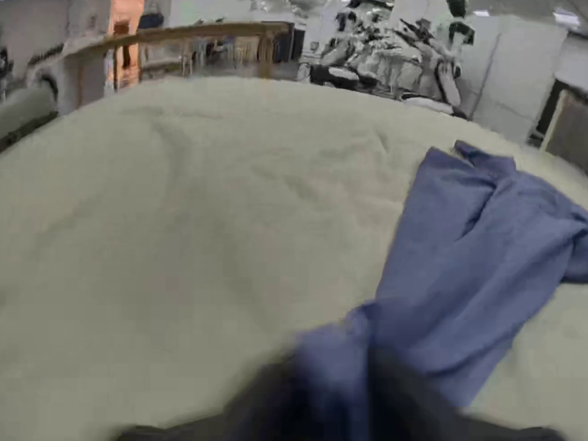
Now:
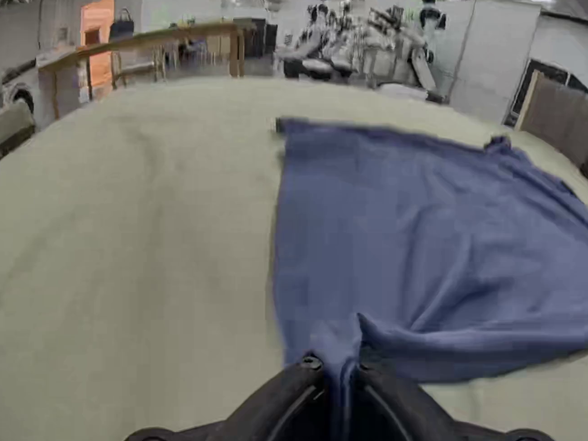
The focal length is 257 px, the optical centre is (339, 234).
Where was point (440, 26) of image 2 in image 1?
[468, 41]
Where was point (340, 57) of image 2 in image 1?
[366, 67]
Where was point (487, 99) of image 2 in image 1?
[512, 117]
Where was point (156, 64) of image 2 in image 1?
[183, 60]
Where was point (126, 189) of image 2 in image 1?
[144, 186]
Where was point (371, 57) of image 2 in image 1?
[397, 69]
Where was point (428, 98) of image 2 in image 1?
[453, 113]
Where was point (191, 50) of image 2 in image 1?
[219, 50]
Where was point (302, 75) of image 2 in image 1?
[328, 82]
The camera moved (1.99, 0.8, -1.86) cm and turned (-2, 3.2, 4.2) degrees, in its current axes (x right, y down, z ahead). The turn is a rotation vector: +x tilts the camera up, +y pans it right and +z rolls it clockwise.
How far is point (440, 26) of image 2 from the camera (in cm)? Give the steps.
In image 1: (468, 41)
Lens distortion: too large to triangulate
Depth ≈ 181.5 cm
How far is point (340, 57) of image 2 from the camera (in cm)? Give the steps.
In image 1: (366, 67)
Lens distortion: too large to triangulate
Depth ≈ 408.9 cm
